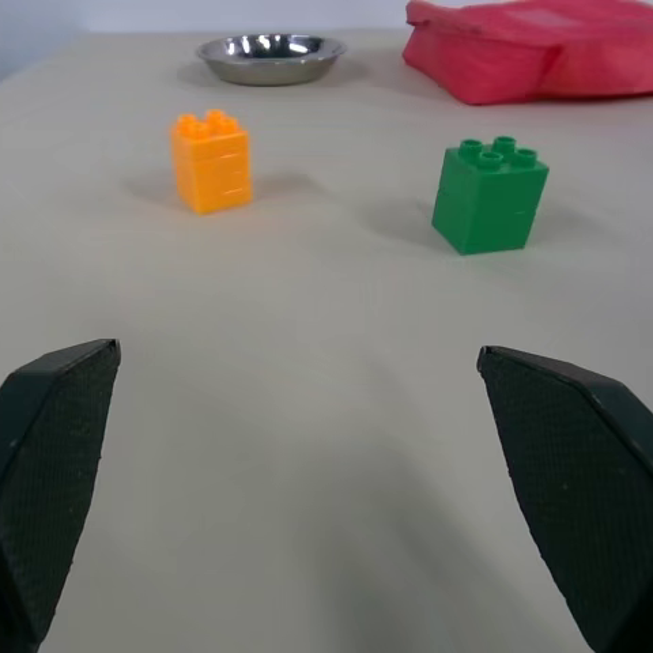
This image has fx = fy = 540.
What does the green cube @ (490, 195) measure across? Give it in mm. About 44 mm, judging by the image.
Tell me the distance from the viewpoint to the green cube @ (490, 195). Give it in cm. Its depth is about 22.2 cm.
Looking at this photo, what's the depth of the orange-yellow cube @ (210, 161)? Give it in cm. Roughly 26.7 cm from the viewpoint.
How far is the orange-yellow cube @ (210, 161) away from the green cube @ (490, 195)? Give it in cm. Looks like 13.2 cm.
